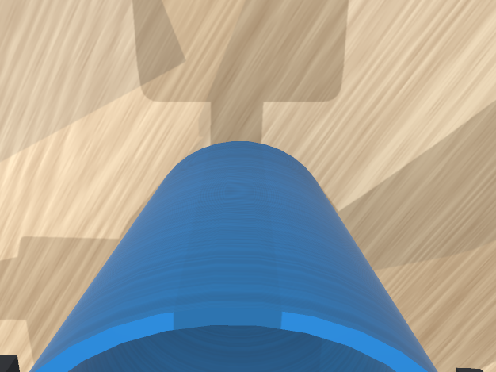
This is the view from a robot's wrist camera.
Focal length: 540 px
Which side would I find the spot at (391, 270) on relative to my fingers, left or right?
right
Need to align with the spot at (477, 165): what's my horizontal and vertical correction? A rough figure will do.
3 inches to the right, 1 inch up
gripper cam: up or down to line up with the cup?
up
